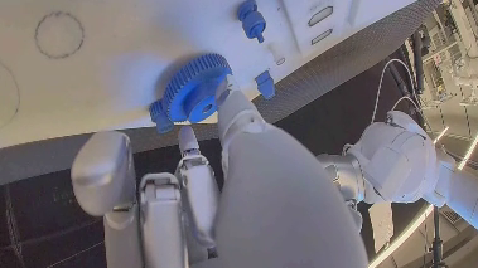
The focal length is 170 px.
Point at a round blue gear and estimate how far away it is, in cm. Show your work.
Position in the image: (191, 93)
Opposite edges: (181, 122), (209, 54)
Span in pixels = sqrt((209 - 181)**2 + (122 - 54)**2) = 74 px
Actual span ~ 5.2 cm
Depth = focal length * actual span / span in pixels = 170 * 5.2 / 74 = 11.9 cm
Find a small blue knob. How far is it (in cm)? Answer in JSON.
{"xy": [254, 23], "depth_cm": 8.8}
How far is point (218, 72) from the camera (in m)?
0.121
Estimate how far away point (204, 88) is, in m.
0.122
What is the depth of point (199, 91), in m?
0.121
